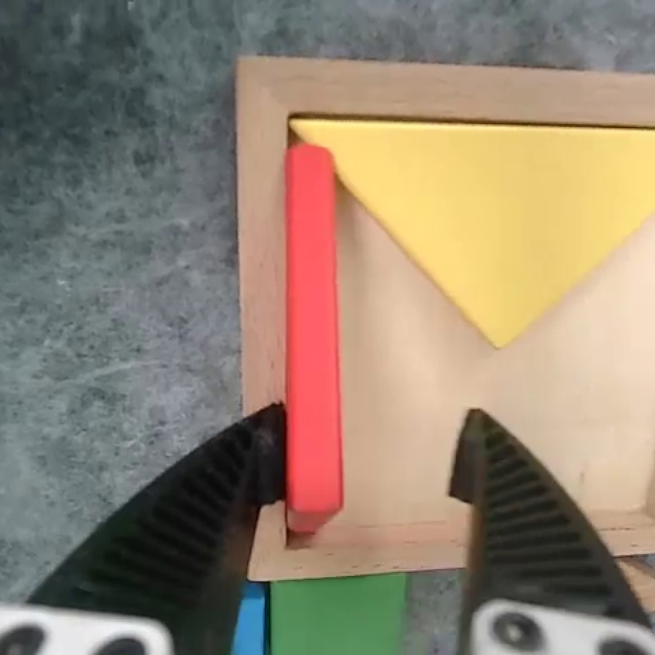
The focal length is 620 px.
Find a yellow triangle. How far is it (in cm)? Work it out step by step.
Pixel: (505, 212)
Opposite edges: (505, 344), (512, 126)
Size in the image = √((512 − 505)² + (344 − 126)²) = 218 px
True size ≈ 5.0 cm
Depth = focal length × true size / size in the image = 620 × 5.0 / 218 = 14.2 cm
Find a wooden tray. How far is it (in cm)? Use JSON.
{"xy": [627, 440], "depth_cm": 17.2}
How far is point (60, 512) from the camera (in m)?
0.155
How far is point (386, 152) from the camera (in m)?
0.133
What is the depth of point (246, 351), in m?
0.139
